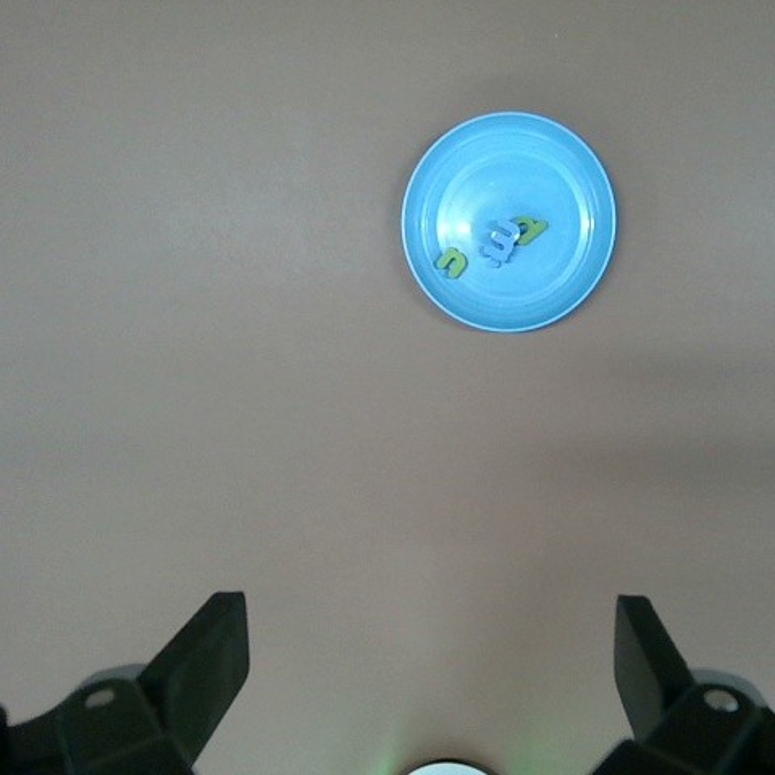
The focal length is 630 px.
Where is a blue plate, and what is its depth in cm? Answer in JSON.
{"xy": [549, 291], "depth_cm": 60.9}
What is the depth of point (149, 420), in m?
0.656
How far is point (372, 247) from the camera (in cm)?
61.5
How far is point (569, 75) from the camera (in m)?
0.579
